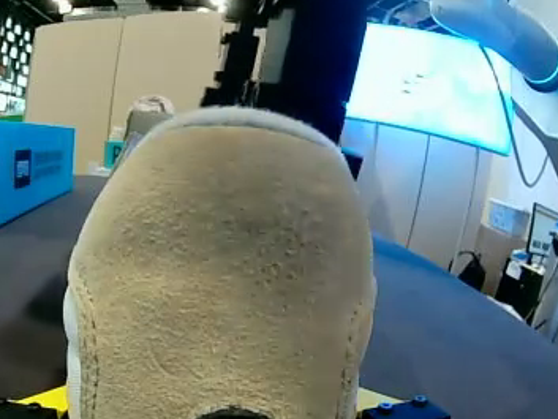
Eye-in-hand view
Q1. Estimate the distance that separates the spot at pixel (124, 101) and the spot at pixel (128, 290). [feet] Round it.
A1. 8 ft

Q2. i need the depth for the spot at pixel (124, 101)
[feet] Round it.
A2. 7 ft

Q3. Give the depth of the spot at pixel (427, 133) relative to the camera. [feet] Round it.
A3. 6 ft

